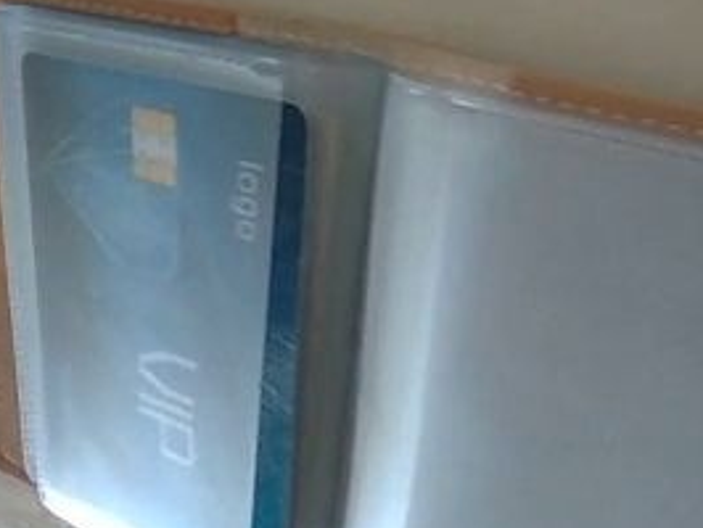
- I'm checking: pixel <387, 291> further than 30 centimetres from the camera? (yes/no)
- no
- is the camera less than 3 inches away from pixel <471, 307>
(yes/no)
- no
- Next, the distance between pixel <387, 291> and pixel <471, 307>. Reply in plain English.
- The estimated distance from pixel <471, 307> to pixel <387, 291> is 1.2 centimetres.
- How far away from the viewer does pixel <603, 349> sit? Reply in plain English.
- In this image, the depth of pixel <603, 349> is roughly 12.9 centimetres.
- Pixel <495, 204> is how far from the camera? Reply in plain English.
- Measured from the camera, pixel <495, 204> is 13.0 centimetres away.
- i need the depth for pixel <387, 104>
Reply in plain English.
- From the viewpoint of this photo, pixel <387, 104> is 13.3 centimetres away.
